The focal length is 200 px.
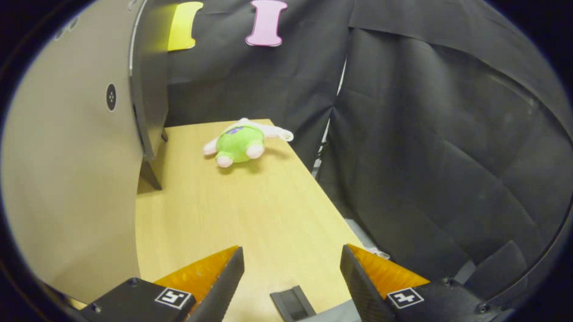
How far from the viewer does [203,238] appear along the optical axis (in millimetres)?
339

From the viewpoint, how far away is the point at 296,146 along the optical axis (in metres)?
1.078

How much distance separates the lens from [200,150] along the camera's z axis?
22.46 inches

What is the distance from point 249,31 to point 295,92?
40.6 centimetres

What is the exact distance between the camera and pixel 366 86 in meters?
0.806

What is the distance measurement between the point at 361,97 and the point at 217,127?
0.659 m

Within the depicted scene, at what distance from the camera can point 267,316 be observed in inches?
8.82

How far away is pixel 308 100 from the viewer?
946 millimetres

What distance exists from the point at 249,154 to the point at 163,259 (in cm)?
33.4

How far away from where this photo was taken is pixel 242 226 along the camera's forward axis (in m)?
0.378

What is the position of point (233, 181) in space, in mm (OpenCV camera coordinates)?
(-133, 58, 481)

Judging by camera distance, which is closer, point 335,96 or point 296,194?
point 296,194

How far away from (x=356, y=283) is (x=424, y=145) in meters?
0.781

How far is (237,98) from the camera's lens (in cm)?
81.2

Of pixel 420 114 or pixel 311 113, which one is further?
pixel 311 113

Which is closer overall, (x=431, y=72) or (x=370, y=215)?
(x=431, y=72)

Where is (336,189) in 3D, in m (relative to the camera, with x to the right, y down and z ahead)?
(0.292, 0.189, 1.117)
